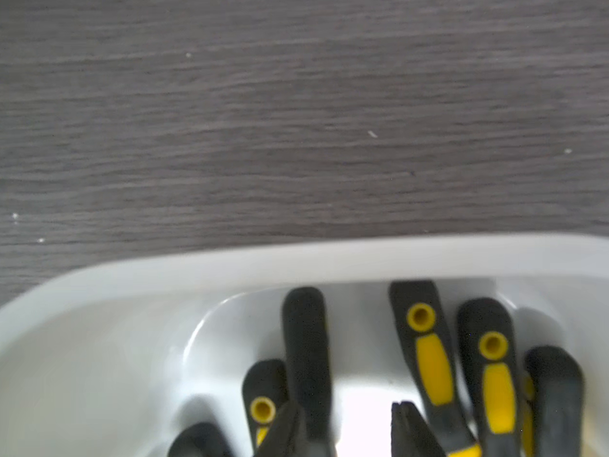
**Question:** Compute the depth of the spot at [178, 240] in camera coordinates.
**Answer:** Roughly 121 millimetres from the viewpoint.

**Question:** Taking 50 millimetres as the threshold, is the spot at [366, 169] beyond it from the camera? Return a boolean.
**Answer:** true

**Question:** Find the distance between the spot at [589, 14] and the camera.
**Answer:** The depth is 96 millimetres.

